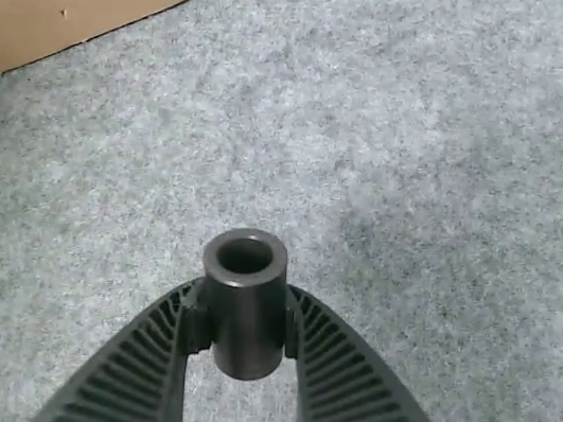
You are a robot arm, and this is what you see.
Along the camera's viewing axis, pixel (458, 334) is 204 millimetres out.
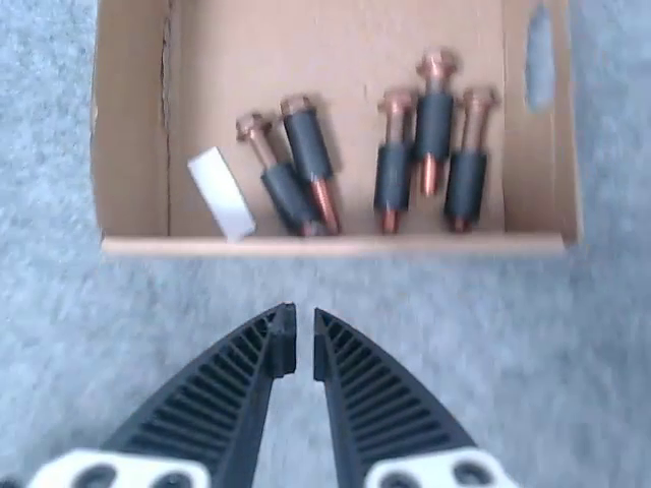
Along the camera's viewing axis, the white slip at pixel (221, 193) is 251 millimetres out.
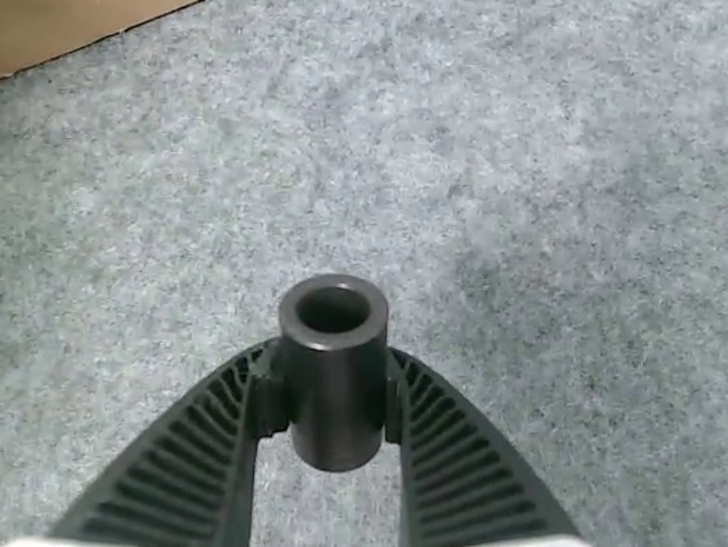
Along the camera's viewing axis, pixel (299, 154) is 242 millimetres out.
